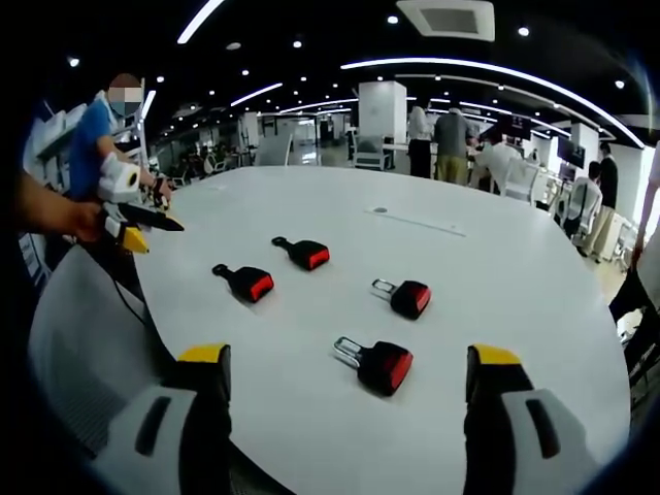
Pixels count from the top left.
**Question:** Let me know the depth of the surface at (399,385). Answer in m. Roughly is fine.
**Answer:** 0.19

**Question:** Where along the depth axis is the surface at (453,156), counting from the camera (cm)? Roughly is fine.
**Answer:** 209

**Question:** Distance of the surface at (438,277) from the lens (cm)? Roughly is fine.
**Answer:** 35

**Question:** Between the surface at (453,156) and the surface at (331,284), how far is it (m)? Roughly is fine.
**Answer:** 2.49

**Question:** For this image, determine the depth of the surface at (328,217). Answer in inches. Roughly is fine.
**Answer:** 24

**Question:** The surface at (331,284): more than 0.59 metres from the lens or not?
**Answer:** No

